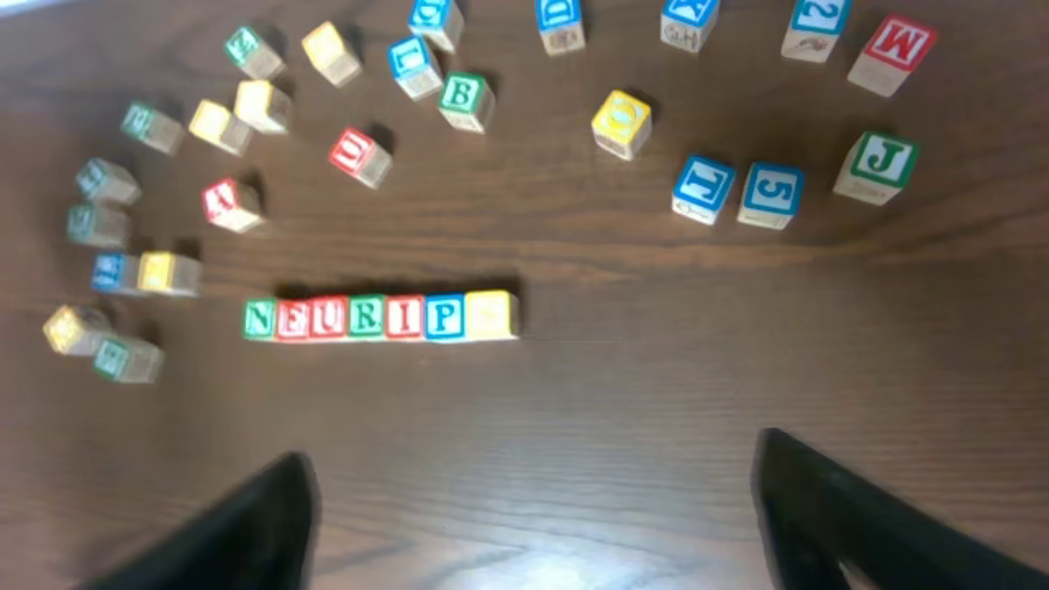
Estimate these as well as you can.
How wide do my fingers need to spread to hold the yellow cube at (489, 304)?
The yellow cube at (489, 304): about 33 mm.
How wide do my fingers need to spread to hold the yellow-faced cube at (625, 115)?
The yellow-faced cube at (625, 115): about 39 mm.
Can you estimate how far the yellow-faced cube at (625, 115) is from the yellow cube at (489, 304)?
Close to 155 mm.
